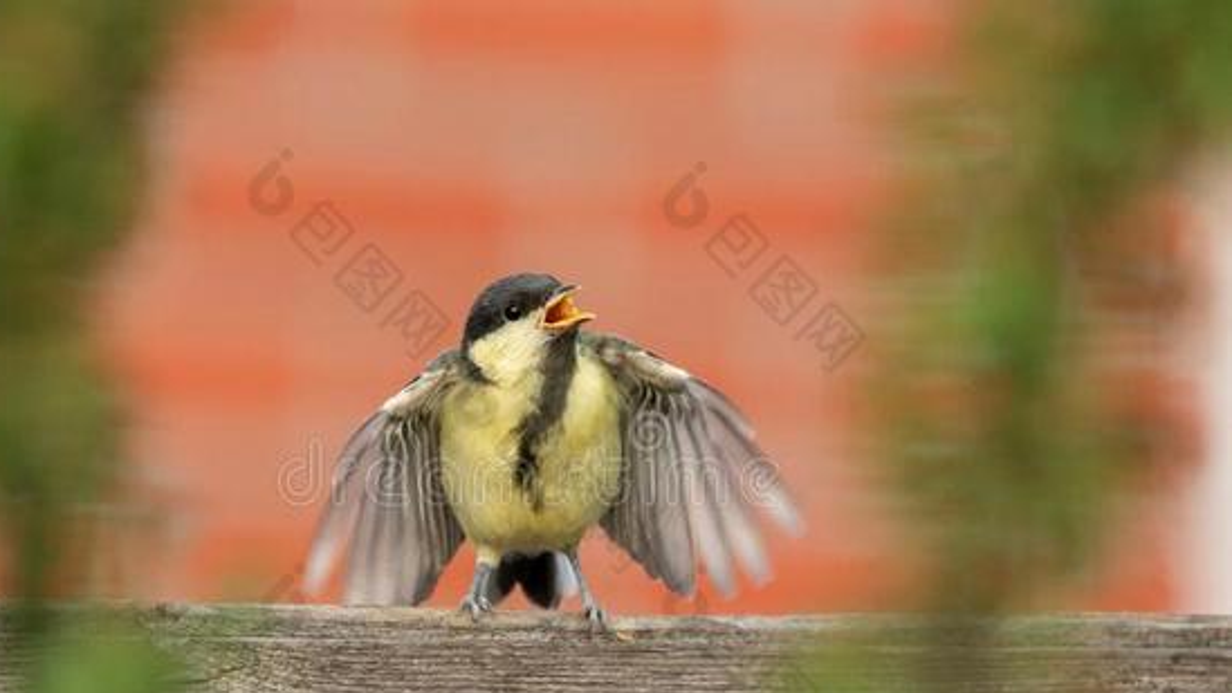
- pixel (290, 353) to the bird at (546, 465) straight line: 10.1 cm
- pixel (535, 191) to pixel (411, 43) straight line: 4.8 cm
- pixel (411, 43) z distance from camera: 93.2 cm
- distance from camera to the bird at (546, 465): 85.7 cm
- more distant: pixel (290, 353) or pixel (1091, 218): pixel (290, 353)
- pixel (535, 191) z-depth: 93.1 cm
